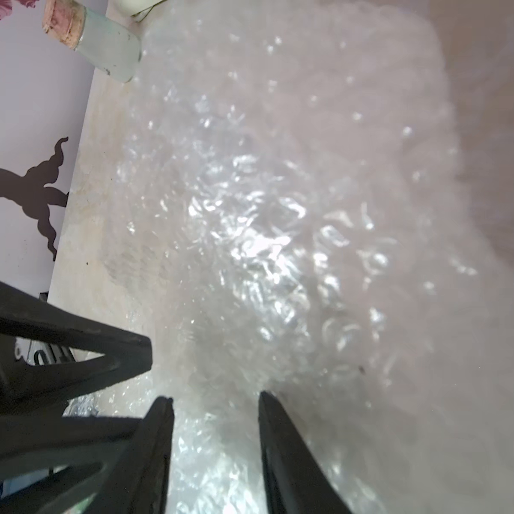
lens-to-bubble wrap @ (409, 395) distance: 0.144 meters
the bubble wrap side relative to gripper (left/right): Right
